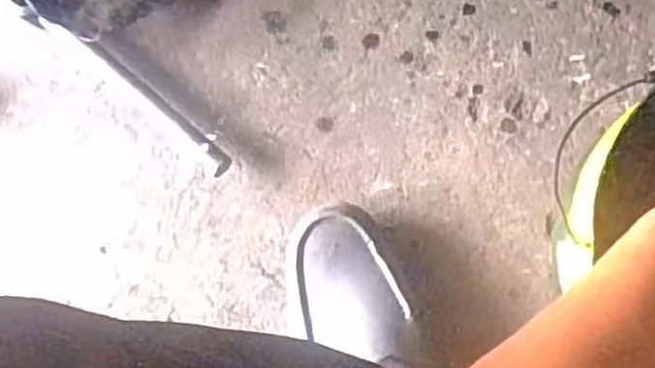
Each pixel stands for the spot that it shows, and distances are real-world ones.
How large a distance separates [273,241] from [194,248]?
7.3 centimetres

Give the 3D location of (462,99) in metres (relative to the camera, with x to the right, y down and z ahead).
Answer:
(0.125, -0.078, 0.679)

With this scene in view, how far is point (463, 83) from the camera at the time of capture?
2.236 feet

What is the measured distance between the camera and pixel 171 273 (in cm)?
70.2

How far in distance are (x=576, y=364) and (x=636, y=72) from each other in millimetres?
442

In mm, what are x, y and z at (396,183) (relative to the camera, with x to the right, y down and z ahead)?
(64, -1, 678)

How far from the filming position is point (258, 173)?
0.699 metres

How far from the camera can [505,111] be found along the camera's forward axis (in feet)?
2.211

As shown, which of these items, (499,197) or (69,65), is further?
(69,65)

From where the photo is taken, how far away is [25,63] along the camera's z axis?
0.744m

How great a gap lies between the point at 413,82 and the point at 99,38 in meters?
0.290

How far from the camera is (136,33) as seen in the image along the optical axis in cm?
70.5

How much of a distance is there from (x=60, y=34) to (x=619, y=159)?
0.521m

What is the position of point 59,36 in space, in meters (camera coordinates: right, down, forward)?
(-0.250, -0.139, 0.731)

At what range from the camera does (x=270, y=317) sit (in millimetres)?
683

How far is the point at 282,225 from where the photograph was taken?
690mm

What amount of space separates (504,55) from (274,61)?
0.215 m

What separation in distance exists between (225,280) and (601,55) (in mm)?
401

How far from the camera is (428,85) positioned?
26.98 inches
